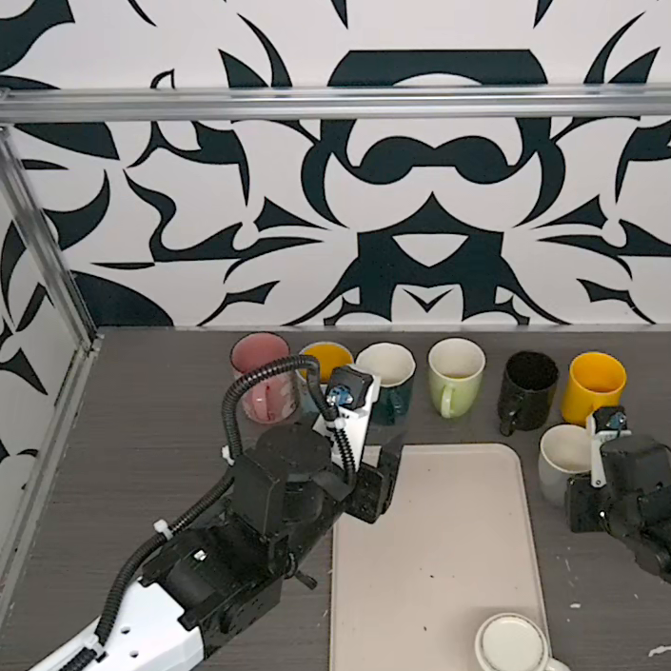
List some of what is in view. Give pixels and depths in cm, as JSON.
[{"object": "black mug", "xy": [527, 385], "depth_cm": 104.1}, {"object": "white mug", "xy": [514, 659], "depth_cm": 80.0}, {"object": "beige serving tray", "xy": [411, 593], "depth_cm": 93.2}]
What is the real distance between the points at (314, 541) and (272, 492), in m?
0.10
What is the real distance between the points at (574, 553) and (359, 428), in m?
0.47
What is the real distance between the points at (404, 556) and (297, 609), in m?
0.15
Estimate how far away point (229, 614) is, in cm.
51.6
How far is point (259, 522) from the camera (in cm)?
52.8
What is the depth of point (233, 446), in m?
0.52
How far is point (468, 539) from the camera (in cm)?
97.6
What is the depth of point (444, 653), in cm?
87.6
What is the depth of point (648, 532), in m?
0.70
